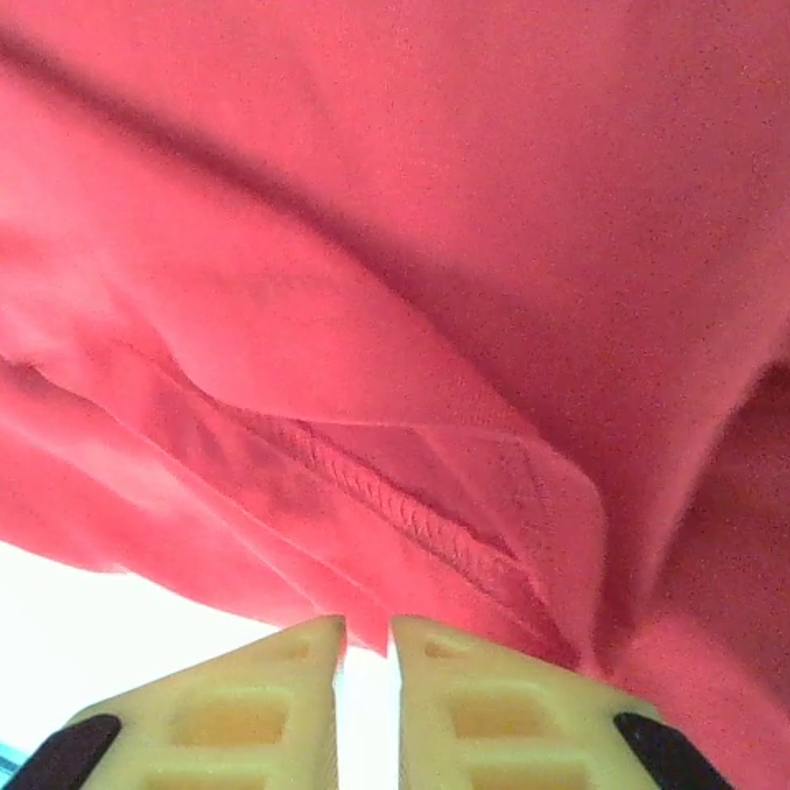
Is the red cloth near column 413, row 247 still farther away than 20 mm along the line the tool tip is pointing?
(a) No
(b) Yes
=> b
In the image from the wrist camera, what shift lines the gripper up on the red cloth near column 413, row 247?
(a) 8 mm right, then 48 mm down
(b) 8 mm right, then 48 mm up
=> b
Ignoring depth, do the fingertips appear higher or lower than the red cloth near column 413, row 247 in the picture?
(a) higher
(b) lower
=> b
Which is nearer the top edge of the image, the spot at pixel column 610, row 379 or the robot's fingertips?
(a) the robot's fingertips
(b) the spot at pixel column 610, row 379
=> b
